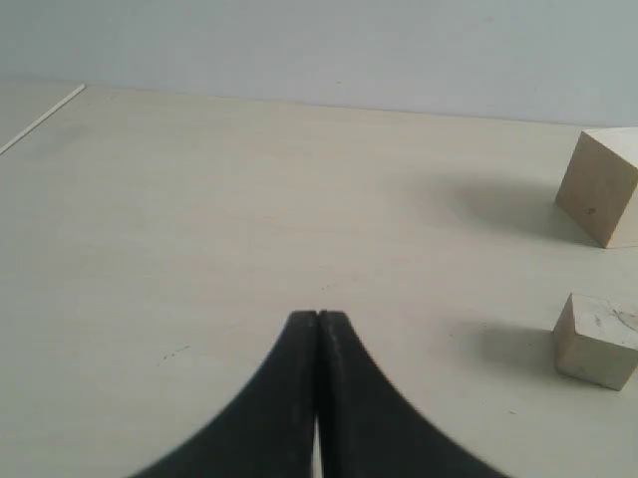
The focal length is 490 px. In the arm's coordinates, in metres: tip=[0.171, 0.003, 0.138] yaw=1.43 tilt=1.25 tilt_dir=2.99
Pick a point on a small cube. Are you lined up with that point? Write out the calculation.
Small cube: pixel (594, 331)
Spot straight below the gripper: below the picture
Offset right in the picture ≈ 0.174 m
Offset up in the picture ≈ 0.121 m
Picture right, in the arm's axes = (cos(yaw), sin(yaw)) = (cos(1.43), sin(1.43)) = (0.140, 0.990)
Picture up, in the arm's axes = (-sin(yaw), cos(yaw)) = (-0.990, 0.140)
Move = offset right · picture right + offset up · picture up = 0.174 · (0.140, 0.990) + 0.121 · (-0.990, 0.140) = (-0.095, 0.189) m
New position = tip + move = (0.171, 0.003) + (-0.095, 0.189) = (0.076, 0.192) m
Distance to move = √((-0.095)² + 0.189²) = 0.212 m
Lined up (within 0.02 m)? 0.212 ≥ 0.02, so no
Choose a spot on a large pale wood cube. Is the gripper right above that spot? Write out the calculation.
Large pale wood cube: pixel (596, 193)
Spot straight below the gripper: below the picture
Offset right in the picture ≈ 0.252 m
Offset up in the picture ≈ 0.283 m
Picture right, in the arm's axes = (cos(yaw), sin(yaw)) = (cos(1.43), sin(1.43)) = (0.140, 0.990)
Picture up, in the arm's axes = (-sin(yaw), cos(yaw)) = (-0.990, 0.140)
Move = offset right · picture right + offset up · picture up = 0.252 · (0.140, 0.990) + 0.283 · (-0.990, 0.140) = (-0.245, 0.289) m
New position = tip + move = (0.171, 0.003) + (-0.245, 0.289) = (-0.074, 0.292) m
Distance to move = √((-0.245)² + 0.289²) = 0.379 m
Lined up (within 0.02 m)? 0.379 ≥ 0.02, so no
